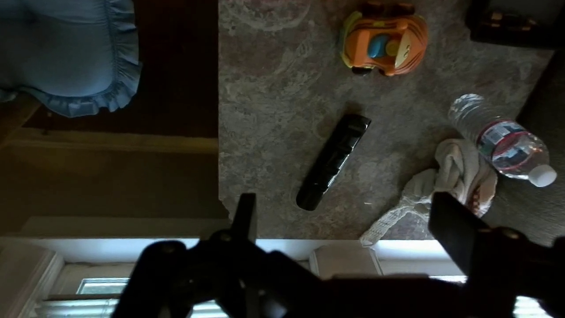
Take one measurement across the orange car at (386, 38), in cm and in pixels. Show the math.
Real size: about 11.5 cm
Edge pixels: (340, 36), (427, 40)
Size in pixels = sqrt((427 - 340)^2 + (40 - 36)^2) = 87 px
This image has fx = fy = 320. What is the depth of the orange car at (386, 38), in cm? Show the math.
Depth = focal length * real size / size in pixels = 320 * 11.5 / 87 = 42.3 cm
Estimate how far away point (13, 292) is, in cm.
61.6
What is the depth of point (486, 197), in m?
0.590
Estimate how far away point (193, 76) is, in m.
1.106
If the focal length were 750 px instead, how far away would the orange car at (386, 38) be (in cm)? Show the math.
Depth = focal length * real size / size in pixels = 750 * 11.5 / 87 = 99.1 cm
